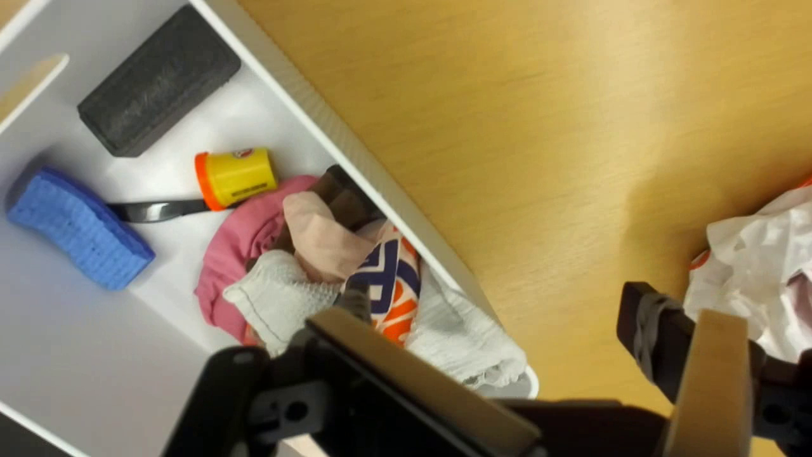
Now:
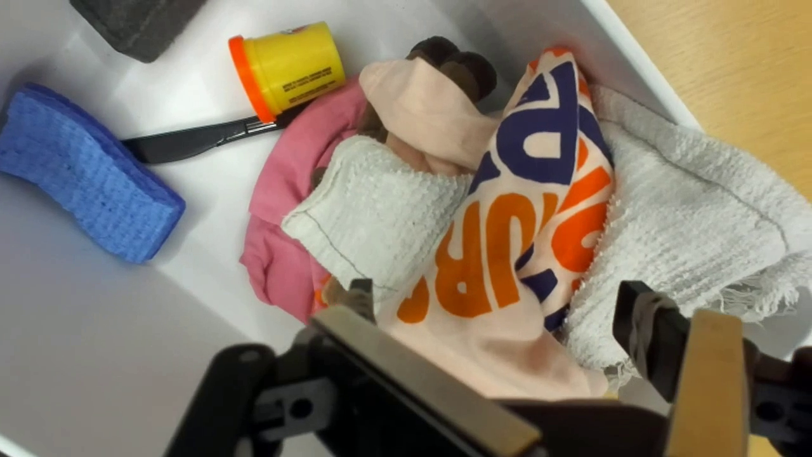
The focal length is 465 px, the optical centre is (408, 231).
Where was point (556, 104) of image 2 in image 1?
[381, 268]
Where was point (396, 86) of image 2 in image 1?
[302, 223]
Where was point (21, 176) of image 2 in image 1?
[32, 227]
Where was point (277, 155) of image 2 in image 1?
[226, 226]
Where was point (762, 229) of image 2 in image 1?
[485, 349]
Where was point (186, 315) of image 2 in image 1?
[150, 329]
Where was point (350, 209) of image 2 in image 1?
[266, 295]
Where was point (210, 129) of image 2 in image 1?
[178, 203]
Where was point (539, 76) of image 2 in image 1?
[380, 244]
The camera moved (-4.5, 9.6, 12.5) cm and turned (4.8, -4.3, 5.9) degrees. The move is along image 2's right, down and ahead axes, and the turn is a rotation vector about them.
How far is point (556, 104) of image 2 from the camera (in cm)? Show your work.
Same point in image 1: (381, 268)
Lens distortion: small
Without the rotation = (381, 268) rotated by (-4.8, 4.3, -5.9) degrees = (422, 308)
Parallax in y = 308 - 104 = 204 px
Pixels from centre = 308 - 231 = 77 px
Depth = (focal length * move down - pixels from centre * move ahead) / parallax = (465 * 9.6 - 77 * 12.5) / 204 = (4464 - 962.5) / 204 = 3501.5 / 204 = 17.2 cm
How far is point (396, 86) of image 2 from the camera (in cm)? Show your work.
Same point in image 1: (302, 223)
Lens distortion: small
Without the rotation = (302, 223) rotated by (-4.8, 4.3, -5.9) degrees = (340, 271)
Parallax in y = 271 - 86 = 185 px
Pixels from centre = 271 - 231 = 40 px
Depth = (focal length * move down - pixels from centre * move ahead) / parallax = (465 * 9.6 - 40 * 12.5) / 185 = (4464 - 500) / 185 = 3964 / 185 = 21.4 cm
